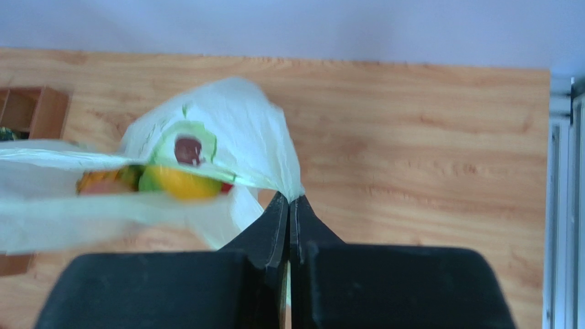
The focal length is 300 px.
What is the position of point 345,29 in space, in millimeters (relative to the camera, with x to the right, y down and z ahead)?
(78, -184, 403)

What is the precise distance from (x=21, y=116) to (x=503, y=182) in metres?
0.855

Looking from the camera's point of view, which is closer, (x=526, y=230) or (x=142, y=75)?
(x=526, y=230)

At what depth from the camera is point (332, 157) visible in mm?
440

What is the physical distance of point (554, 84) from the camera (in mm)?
396

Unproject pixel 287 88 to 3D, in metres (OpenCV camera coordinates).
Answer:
(-0.002, -0.122, 0.483)

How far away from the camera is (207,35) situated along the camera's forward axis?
0.482 metres

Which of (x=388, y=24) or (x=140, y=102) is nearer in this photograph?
(x=388, y=24)

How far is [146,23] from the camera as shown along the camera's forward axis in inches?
18.93

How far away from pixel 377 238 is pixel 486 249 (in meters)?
0.134

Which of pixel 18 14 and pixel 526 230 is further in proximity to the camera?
pixel 18 14

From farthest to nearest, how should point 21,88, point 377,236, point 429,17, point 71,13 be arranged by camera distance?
point 21,88
point 71,13
point 377,236
point 429,17

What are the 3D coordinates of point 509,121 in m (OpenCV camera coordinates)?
(0.297, -0.056, 0.392)

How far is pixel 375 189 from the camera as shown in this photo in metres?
0.415

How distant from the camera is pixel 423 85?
0.431 m

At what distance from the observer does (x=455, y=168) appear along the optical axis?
39.6cm

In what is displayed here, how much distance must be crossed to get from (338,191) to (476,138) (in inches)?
7.88

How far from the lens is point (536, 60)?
38.3 cm

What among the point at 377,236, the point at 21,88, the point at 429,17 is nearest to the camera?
the point at 429,17

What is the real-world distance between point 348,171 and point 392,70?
17.0 centimetres

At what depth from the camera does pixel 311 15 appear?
39.1 centimetres

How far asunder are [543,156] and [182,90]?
558mm

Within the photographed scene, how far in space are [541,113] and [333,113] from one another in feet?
0.901
